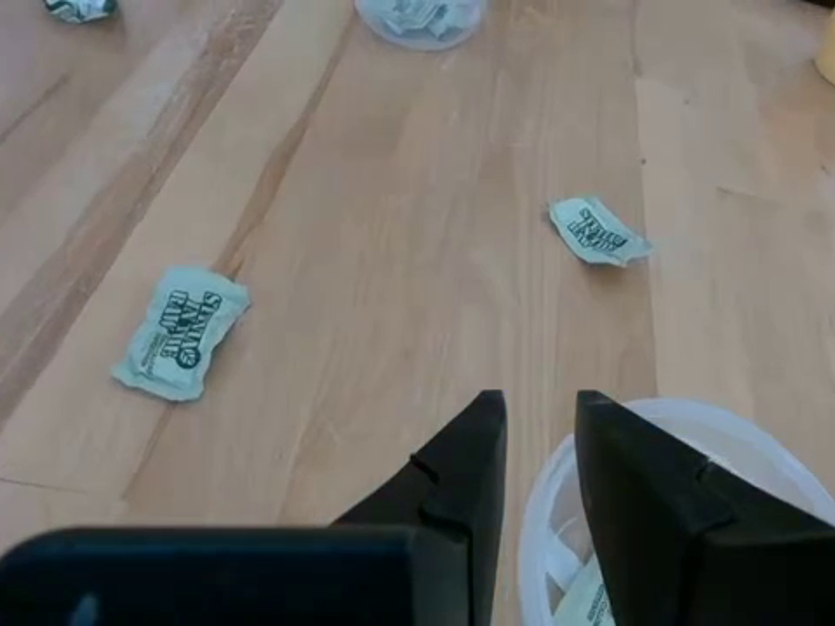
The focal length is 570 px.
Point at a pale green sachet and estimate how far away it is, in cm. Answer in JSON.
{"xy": [199, 301], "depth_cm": 21.7}
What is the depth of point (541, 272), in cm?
27.2
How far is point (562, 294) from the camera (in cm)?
26.7
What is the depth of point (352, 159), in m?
0.287
